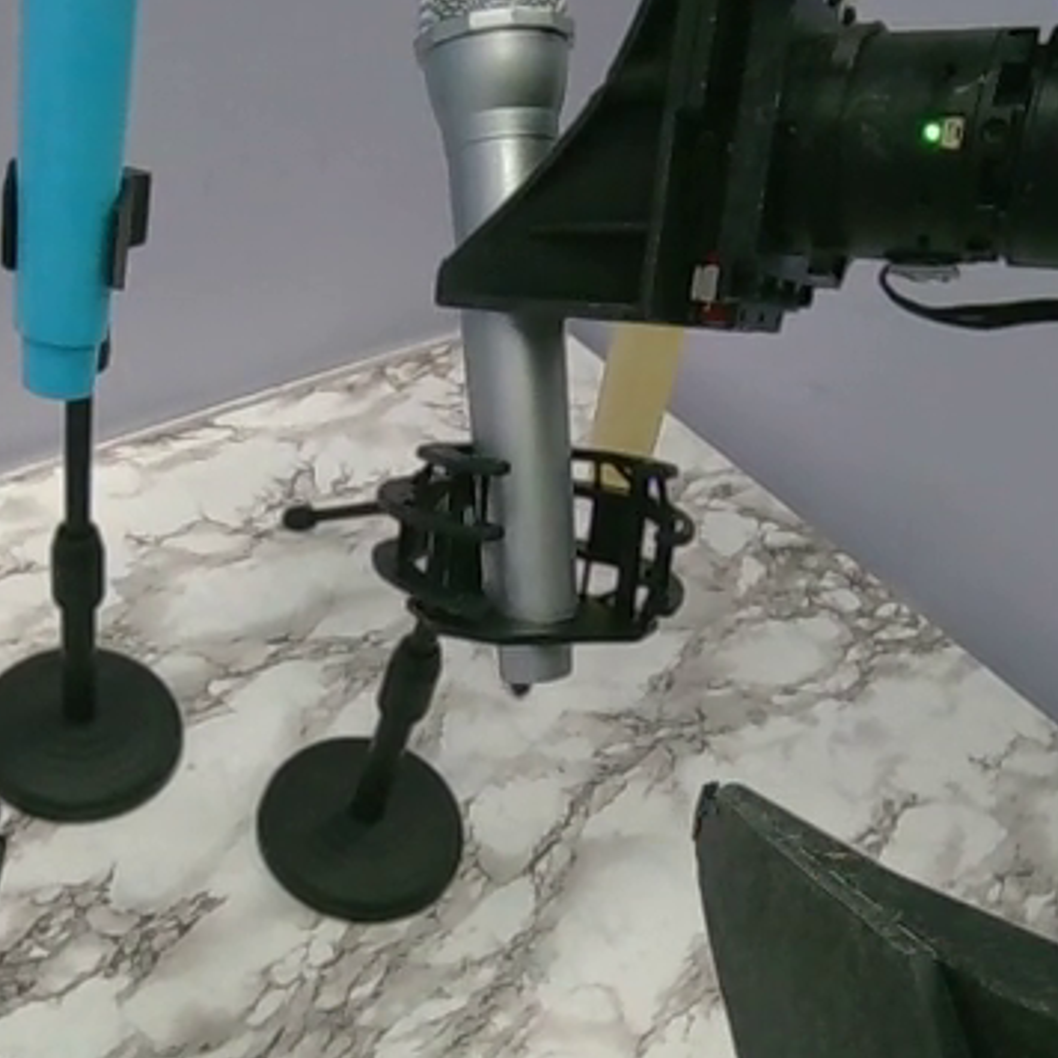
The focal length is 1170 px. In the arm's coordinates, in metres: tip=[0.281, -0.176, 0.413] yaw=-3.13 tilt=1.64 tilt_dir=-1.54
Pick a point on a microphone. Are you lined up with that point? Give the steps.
Microphone: pixel (524, 417)
Where the gripper would land if lowered vertically: below the image
Error right in the image ~ 0.064 m
Error up in the image ~ 0.221 m
Image right, in the arm's axes = (cos(yaw), sin(yaw)) = (cos(-3.13), sin(-3.13)) = (-1.000, -0.012)
Image up, in the arm's axes = (-sin(yaw), cos(yaw)) = (0.012, -1.000)
Move = error right * image right + error up * image up = 0.064 * (-1.000, -0.012) + 0.221 * (0.012, -1.000) = (-0.061, -0.222) m
Goal = tip + move = (0.281, -0.176) + (-0.061, -0.222) = (0.220, -0.398) m
Length of the move = sqrt((-0.061)**2 + (-0.222)**2) = 0.230 m
Lined up (within 0.02 m)? 0.230 >= 0.02, so no
